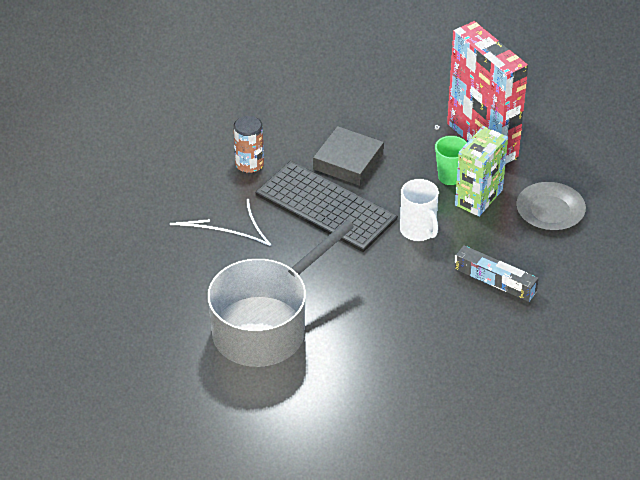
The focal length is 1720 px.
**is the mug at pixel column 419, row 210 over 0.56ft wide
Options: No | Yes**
No

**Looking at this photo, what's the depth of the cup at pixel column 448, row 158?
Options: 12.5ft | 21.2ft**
12.5ft

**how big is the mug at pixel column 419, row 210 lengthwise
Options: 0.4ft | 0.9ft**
0.4ft

